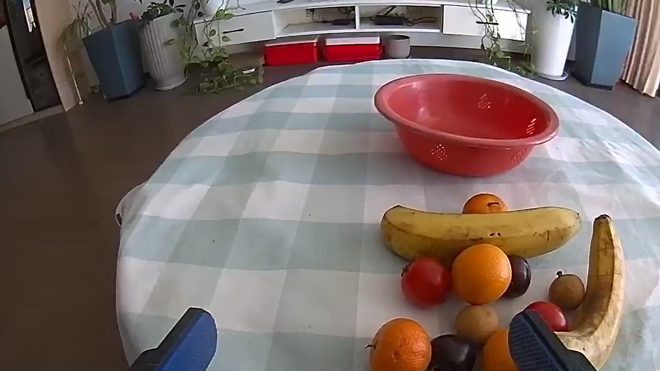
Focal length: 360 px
Operator: To get the tomato at (426,281) over to the brownish round fruit at (566,290), would it have to go right or left in the image?
Robot: right
Operator: one word, left or right: which side of the dark plum is the brownish round fruit at (566,290) on in the picture?
Robot: right
Operator: Hey, in this wrist-cam shot, is the dark plum down or up from the tomato at (426,281)?
Robot: down
Operator: To get to the brownish round fruit at (566,290), what vertical direction in the photo does the dark plum need to move in?
Robot: up
